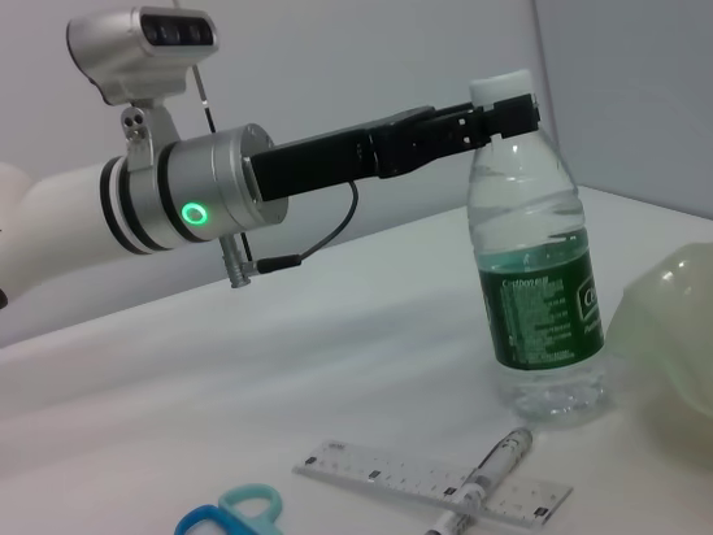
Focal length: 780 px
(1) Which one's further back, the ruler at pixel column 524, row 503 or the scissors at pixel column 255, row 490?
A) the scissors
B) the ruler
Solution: A) the scissors
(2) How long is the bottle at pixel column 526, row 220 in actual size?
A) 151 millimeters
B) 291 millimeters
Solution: A) 151 millimeters
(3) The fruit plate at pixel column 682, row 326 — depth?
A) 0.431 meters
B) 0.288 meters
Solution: A) 0.431 meters
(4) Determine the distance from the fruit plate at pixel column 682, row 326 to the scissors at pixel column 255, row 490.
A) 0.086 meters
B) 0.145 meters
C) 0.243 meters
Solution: C) 0.243 meters
